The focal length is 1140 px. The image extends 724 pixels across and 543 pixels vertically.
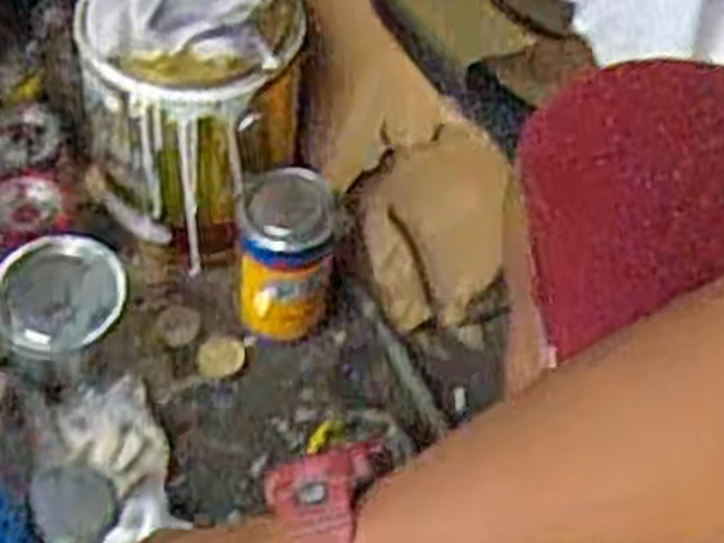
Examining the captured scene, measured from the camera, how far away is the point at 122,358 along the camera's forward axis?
851 millimetres

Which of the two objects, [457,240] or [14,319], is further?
[457,240]

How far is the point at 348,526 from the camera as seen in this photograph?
0.42 m

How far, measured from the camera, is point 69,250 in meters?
0.79

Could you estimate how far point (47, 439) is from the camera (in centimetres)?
79.3

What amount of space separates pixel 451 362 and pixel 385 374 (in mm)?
53

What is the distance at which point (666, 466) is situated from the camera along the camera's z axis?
1.228ft

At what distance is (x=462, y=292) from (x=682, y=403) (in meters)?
0.52

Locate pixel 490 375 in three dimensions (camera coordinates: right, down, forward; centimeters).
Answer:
(10.1, 8.3, 90.9)

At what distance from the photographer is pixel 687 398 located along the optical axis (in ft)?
1.22

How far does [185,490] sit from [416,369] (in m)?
0.21

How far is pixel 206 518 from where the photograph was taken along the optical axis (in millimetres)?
825

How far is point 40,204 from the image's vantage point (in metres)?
0.87

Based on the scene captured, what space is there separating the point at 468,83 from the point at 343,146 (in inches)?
4.05

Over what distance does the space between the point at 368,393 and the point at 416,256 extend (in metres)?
0.12

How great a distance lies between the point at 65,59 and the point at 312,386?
362 mm

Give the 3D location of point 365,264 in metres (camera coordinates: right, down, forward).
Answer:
(0.002, -0.005, 0.879)

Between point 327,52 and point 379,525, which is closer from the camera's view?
point 379,525

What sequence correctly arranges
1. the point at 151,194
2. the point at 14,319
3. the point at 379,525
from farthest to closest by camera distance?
the point at 151,194, the point at 14,319, the point at 379,525

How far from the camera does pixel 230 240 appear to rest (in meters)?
0.90

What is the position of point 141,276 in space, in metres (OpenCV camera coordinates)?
(-0.178, 0.004, 0.909)

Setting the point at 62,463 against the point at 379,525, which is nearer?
the point at 379,525

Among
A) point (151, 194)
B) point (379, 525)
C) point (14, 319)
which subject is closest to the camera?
point (379, 525)
